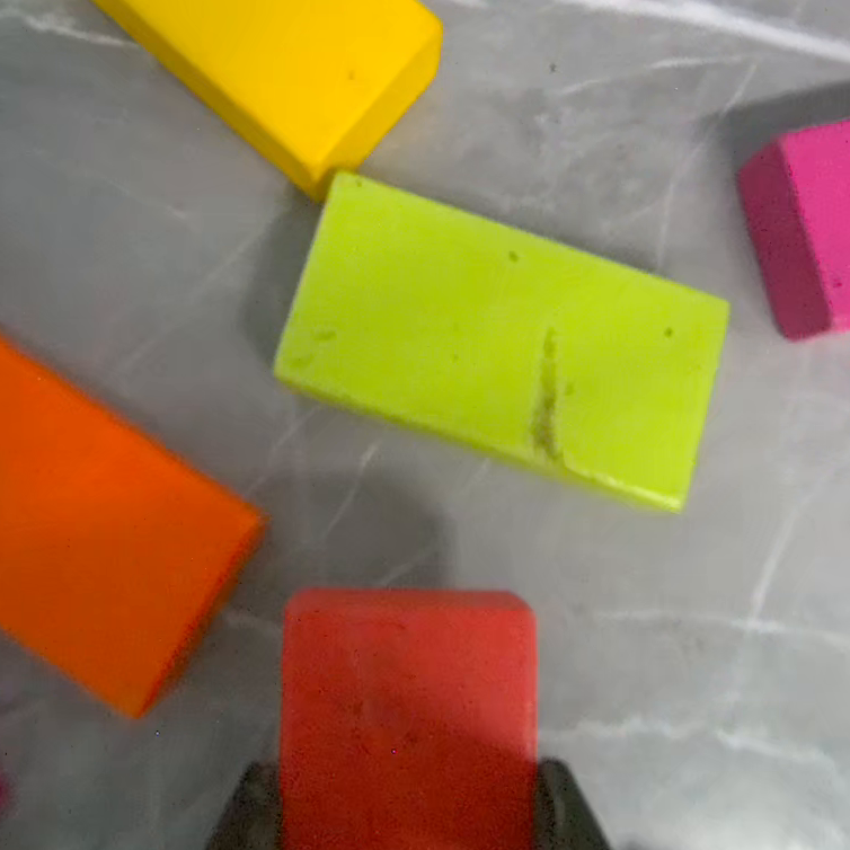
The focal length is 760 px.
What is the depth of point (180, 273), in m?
0.123
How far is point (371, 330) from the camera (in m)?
0.110
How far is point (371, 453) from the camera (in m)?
0.120
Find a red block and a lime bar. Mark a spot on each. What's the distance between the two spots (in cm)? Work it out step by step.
Red block: pixel (405, 670), depth ≈ 8.4 cm
Lime bar: pixel (472, 331), depth ≈ 11.1 cm
Gap across the image ≈ 3.8 cm
Depth gap = 11.1 - 8.4 = 2.7 cm
Straight-line distance = √(gap across the image² + depth gap²) = √(3.8² + 2.7²) = 4.7 cm
